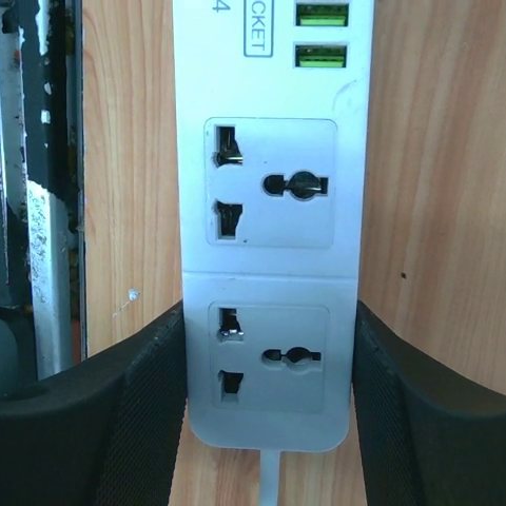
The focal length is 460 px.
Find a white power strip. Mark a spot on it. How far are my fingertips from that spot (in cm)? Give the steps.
Where the fingertips would meet: pixel (271, 310), depth ≈ 14.9 cm
White power strip: pixel (273, 57), depth ≈ 11.0 cm
Ahead = object depth - fingertip depth = 11.0 - 14.9 = -3.9 cm
Right of the fingertips ≈ 0.2 cm
Down from the fingertips ≈ -6.6 cm
Distance = sqrt(ahead^2 + right^2 + down^2) = sqrt((-3.9)^2 + 0.2^2 + (-6.6)^2) = 7.7 cm
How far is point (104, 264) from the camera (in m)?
0.170
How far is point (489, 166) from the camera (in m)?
0.143
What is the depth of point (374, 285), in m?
0.158
